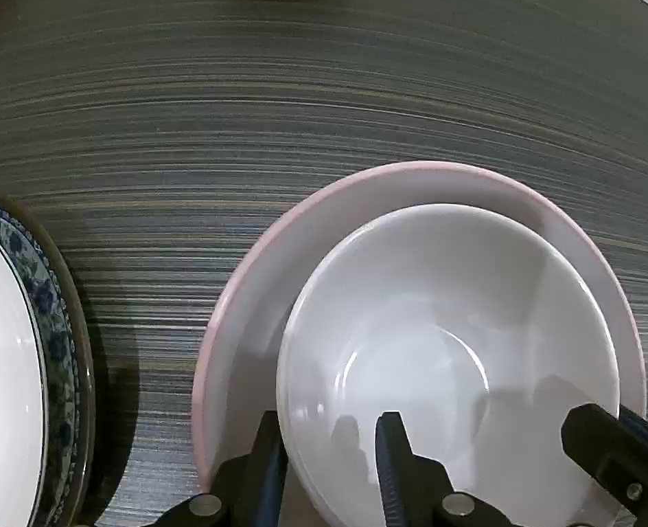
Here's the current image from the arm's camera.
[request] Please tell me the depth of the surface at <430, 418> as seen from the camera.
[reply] Approximately 154 mm.
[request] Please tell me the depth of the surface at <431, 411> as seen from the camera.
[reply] Approximately 154 mm.
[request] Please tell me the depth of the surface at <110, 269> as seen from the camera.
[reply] Approximately 182 mm.
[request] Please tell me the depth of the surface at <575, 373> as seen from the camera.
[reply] Approximately 132 mm.
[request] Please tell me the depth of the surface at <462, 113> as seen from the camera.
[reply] Approximately 237 mm.
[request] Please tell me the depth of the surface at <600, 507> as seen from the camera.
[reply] Approximately 101 mm.
